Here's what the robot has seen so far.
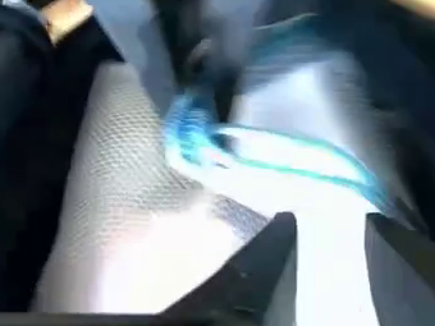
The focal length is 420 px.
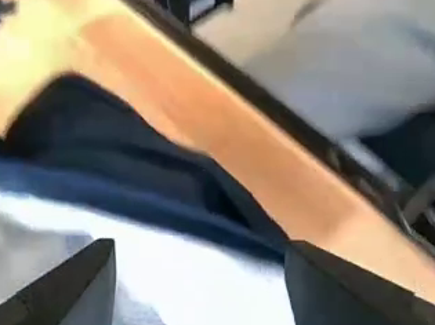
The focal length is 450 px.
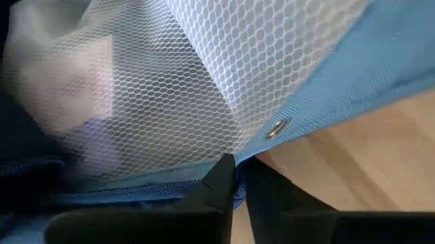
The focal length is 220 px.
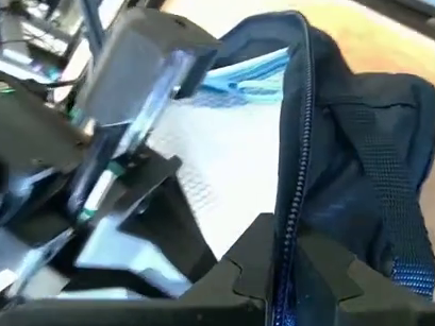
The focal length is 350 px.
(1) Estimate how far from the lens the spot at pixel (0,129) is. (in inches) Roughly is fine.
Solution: From the viewpoint of this photo, the spot at pixel (0,129) is 5 in away.
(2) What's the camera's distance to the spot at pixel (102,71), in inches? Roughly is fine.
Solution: From the lens, the spot at pixel (102,71) is about 5 in away.
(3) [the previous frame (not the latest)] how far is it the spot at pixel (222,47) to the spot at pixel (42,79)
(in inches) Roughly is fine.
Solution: The spot at pixel (222,47) and the spot at pixel (42,79) are 5 in apart.
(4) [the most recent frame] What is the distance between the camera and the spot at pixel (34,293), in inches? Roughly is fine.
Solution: The image puts the spot at pixel (34,293) at a depth of 5 in.
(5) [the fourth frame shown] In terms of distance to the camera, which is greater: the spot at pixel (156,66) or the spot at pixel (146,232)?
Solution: Of the spot at pixel (156,66) and the spot at pixel (146,232), the one sitting further away is the spot at pixel (146,232).
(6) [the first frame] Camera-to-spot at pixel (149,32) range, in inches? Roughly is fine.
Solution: In camera coordinates, the spot at pixel (149,32) has a depth of 5 in.
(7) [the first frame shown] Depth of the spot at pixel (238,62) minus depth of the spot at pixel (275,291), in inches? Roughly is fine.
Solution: Relative to the camera, the spot at pixel (238,62) is deeper than the spot at pixel (275,291) by 3 in.
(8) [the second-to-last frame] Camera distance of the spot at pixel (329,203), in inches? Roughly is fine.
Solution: The camera sees the spot at pixel (329,203) at a depth of 5 in.
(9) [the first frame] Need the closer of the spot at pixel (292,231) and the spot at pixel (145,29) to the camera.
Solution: Between the spot at pixel (292,231) and the spot at pixel (145,29), the lens is nearest to the spot at pixel (292,231).
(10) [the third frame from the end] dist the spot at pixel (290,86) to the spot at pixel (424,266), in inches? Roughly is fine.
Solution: Going straight from the spot at pixel (290,86) to the spot at pixel (424,266) covers 13 in.
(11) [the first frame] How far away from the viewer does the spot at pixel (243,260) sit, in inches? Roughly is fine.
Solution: From where the picture was taken, the spot at pixel (243,260) is about 3 in away.
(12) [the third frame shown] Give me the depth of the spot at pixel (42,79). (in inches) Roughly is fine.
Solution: The distance from the camera to the spot at pixel (42,79) is 6 in.
